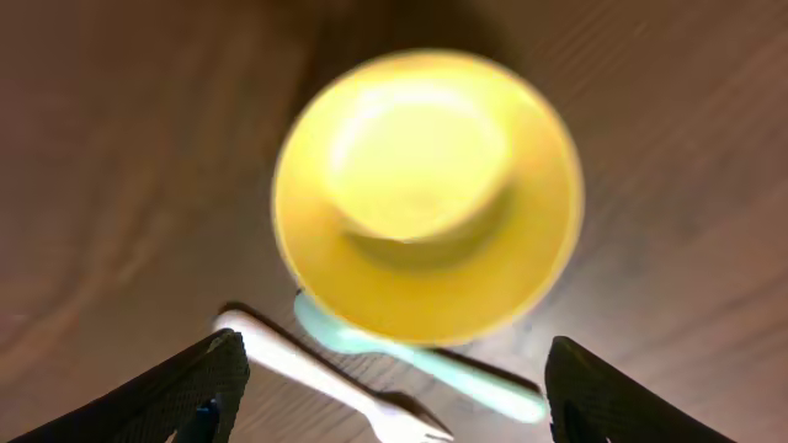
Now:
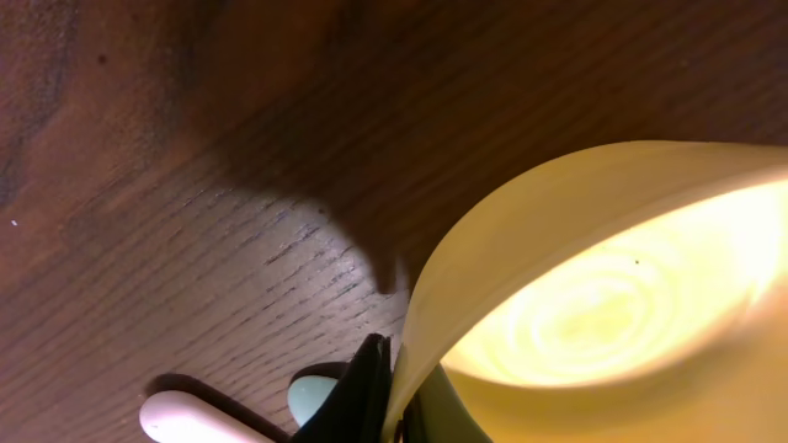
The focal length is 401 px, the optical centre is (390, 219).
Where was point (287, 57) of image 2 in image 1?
[267, 119]
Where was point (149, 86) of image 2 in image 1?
[211, 141]
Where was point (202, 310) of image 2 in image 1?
[240, 256]
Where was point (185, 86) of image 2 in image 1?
[226, 138]
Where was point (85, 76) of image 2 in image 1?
[185, 141]
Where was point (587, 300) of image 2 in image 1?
[438, 218]
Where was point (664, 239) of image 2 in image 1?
[464, 177]
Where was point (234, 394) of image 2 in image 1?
[262, 313]
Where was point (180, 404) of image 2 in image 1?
[232, 317]
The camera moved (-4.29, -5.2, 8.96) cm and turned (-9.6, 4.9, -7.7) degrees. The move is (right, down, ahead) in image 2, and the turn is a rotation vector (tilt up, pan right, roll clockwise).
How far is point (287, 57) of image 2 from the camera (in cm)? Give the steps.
Match in image 1: (267, 119)
Lens distortion: small
Without the rotation = (267, 119) rotated by (9.6, -4.9, 7.7) degrees = (240, 20)
Disparity in x = 240 - 287 = -47 px
Pixels from centre = 240 - 390 = -150 px
Depth = (focal length * move right - pixels from centre * move ahead) / disparity = (401 * (-4.29) - (-150) * 8.96) / (-47) = (-1720.29 - (-1344)) / (-47) = -376.29 / (-47) = 8.0 cm
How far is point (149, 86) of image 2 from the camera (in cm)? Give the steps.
Match in image 1: (211, 141)
Lens distortion: small
Without the rotation = (211, 141) rotated by (9.6, -4.9, 7.7) degrees = (175, 34)
Disparity in y = 34 - 86 = -52 px
Pixels from centre = 34 - 219 = -185 px
Depth = (focal length * move down - pixels from centre * move ahead) / disparity = (401 * (-5.2) - (-185) * 8.96) / (-52) = (-2085.2 - (-1657.6)) / (-52) = -427.6 / (-52) = 8.2 cm
